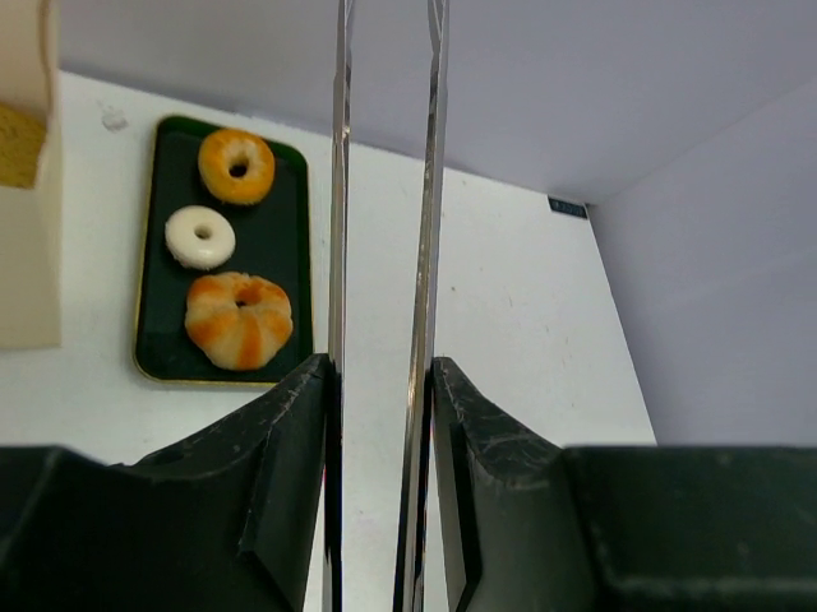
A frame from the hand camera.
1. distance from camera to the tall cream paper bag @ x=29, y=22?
37.7 cm.
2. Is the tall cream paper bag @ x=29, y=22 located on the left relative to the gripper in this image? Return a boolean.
True
